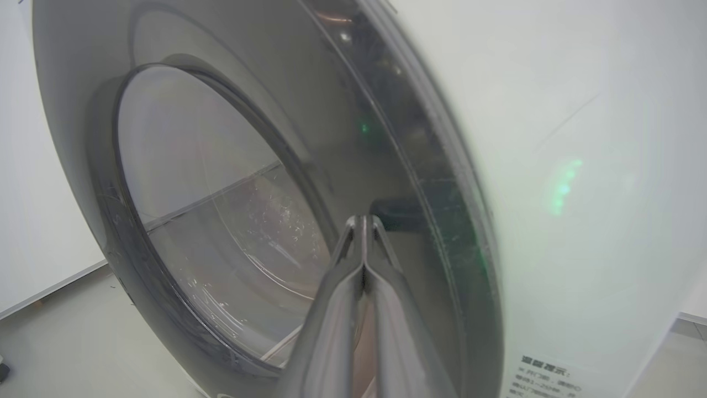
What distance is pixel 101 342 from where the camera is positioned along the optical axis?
2.093 feet

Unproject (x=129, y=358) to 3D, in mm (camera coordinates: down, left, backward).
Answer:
(372, 510, -604)

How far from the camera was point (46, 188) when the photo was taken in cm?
69.9

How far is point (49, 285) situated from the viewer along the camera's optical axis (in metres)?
0.754

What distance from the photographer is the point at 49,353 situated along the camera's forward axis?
0.604 metres

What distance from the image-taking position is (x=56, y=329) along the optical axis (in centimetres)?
66.5

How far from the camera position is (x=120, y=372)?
573mm

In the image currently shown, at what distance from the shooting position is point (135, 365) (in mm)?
590

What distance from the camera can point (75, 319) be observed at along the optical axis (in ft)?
2.287

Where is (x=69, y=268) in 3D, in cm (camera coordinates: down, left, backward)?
(22.0, 85.9, -79.5)

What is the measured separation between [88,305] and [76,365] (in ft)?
0.688

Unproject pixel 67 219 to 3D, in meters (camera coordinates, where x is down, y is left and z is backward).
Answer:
(0.065, 0.824, -0.761)

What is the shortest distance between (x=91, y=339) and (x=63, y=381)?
0.110 meters

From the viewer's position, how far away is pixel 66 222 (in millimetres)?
759
